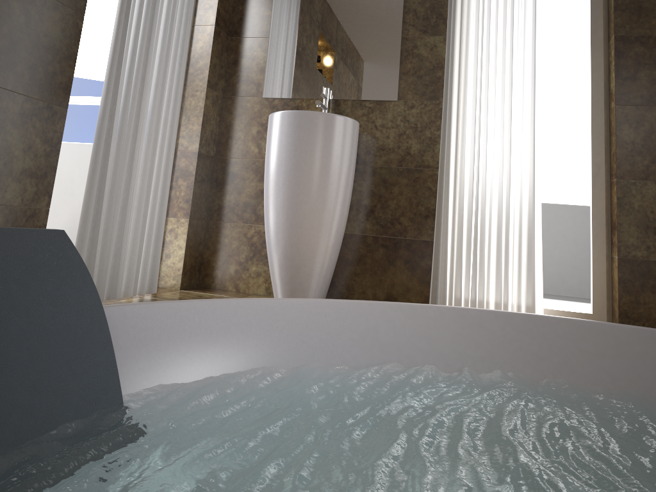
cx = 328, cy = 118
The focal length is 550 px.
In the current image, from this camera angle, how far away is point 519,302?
2.55 m

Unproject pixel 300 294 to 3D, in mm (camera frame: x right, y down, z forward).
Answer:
(-124, 800, 2521)

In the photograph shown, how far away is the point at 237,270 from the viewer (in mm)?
2967

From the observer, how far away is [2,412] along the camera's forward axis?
0.66m

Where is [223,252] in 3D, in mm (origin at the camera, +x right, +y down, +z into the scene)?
(-569, 725, 3010)

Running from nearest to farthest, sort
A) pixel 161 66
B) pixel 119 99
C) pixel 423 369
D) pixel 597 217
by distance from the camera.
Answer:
1. pixel 423 369
2. pixel 119 99
3. pixel 161 66
4. pixel 597 217

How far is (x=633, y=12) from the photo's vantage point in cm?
273

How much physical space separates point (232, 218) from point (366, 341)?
6.19 ft

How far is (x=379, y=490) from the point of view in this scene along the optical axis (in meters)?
0.63

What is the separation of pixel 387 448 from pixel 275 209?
1851mm

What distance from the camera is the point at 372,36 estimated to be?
9.99 ft

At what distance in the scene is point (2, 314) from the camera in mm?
720

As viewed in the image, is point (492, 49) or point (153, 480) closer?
point (153, 480)

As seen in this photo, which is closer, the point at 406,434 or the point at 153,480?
the point at 153,480

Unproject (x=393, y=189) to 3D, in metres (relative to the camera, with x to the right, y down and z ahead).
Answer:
(0.34, 0.36, 2.85)

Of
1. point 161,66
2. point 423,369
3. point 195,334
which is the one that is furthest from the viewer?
point 161,66

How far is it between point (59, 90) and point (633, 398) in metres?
1.91

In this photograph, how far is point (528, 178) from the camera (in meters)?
2.65

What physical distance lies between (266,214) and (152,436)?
1907 millimetres

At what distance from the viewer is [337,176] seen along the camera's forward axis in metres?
2.58

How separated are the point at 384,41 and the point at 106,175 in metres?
1.60

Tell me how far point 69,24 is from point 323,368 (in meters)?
1.52
